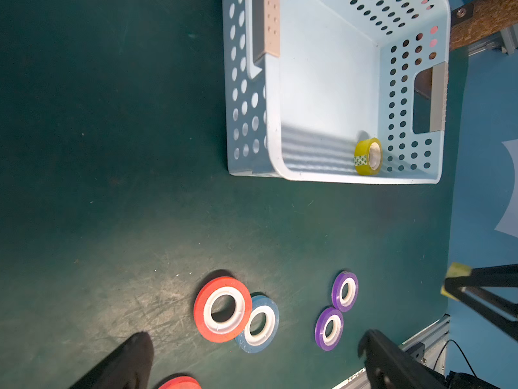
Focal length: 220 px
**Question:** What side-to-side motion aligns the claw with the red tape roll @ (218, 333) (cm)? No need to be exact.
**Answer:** Left by 4 cm

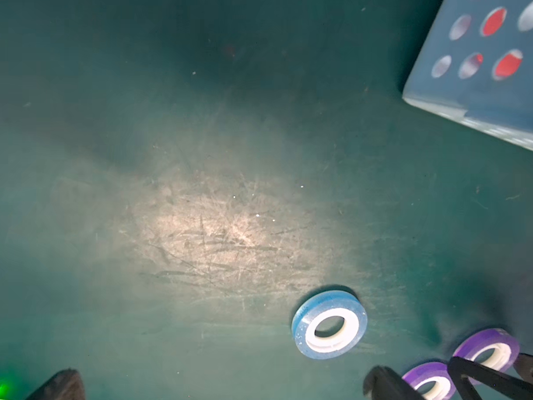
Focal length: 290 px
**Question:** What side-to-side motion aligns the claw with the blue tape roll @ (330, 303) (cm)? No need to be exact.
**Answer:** Right by 7 cm

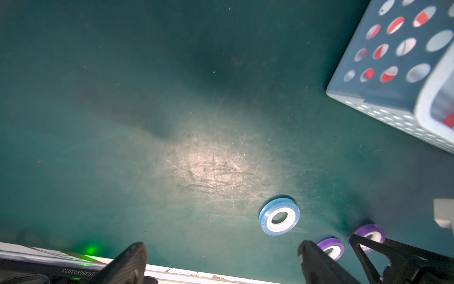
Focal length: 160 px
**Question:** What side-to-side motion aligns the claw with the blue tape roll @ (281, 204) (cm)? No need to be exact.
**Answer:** Right by 7 cm

